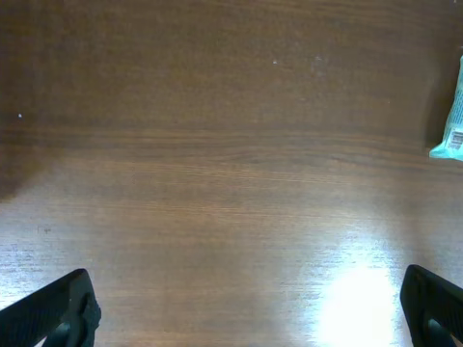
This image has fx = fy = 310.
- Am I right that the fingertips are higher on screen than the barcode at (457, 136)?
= no
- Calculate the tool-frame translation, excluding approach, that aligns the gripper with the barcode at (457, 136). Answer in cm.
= right by 24.6 and down by 4.9
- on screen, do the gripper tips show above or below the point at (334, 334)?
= above
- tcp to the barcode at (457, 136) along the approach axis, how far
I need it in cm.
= 28.0
